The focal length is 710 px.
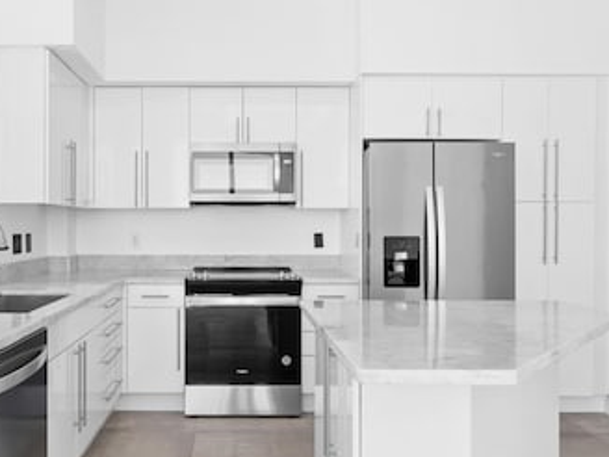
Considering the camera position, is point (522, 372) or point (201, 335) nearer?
point (522, 372)

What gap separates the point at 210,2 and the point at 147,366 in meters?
2.40

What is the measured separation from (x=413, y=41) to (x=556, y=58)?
2.94ft

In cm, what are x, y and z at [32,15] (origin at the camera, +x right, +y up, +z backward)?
(-144, 113, -364)

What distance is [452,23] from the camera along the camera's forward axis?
443 cm

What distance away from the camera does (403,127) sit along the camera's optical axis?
4458mm

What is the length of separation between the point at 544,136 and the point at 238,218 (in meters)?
2.13

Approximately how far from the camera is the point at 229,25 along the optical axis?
4601 mm

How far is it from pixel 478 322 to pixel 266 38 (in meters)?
2.79

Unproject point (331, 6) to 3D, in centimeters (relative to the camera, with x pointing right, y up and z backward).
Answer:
(17, 146, -465)

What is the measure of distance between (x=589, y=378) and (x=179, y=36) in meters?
3.41

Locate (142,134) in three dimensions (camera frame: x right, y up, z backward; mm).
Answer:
(-1105, 637, -4730)

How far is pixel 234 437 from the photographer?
13.4ft

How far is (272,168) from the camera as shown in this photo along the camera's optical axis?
470cm

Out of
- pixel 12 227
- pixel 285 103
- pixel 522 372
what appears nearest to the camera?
pixel 522 372

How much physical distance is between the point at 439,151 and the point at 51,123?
228 cm

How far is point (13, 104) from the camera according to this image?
3698mm

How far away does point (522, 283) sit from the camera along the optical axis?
15.0ft

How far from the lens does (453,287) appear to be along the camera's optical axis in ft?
14.4

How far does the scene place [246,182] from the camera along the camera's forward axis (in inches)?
185

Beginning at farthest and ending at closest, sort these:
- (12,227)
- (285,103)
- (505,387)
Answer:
(285,103), (12,227), (505,387)

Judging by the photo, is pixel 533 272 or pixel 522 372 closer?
pixel 522 372

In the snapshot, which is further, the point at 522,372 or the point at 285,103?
the point at 285,103
